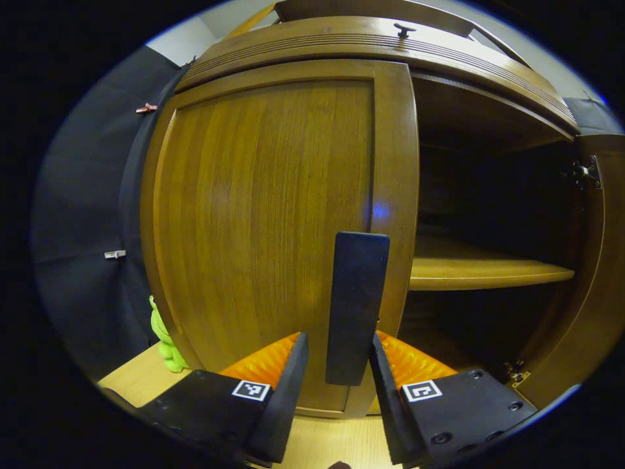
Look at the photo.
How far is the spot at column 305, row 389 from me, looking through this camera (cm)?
Around 18.4 cm.
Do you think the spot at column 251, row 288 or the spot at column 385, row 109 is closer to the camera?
The spot at column 385, row 109.
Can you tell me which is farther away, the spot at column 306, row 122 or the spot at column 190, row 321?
The spot at column 190, row 321.
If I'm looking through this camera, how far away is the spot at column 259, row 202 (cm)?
Around 15.7 cm.
